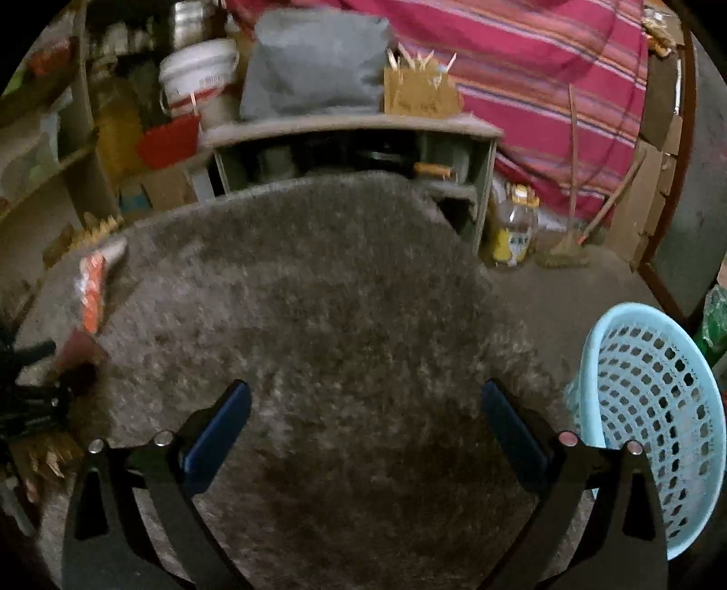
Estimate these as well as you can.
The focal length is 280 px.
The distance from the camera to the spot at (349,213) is 30.1 centimeters.
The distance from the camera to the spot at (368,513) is 10.5 centimeters.
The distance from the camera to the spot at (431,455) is 12.5 centimeters.
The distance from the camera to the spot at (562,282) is 95.2 centimeters.
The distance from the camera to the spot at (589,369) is 13.8 centimeters.
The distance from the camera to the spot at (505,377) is 15.1 centimeters.
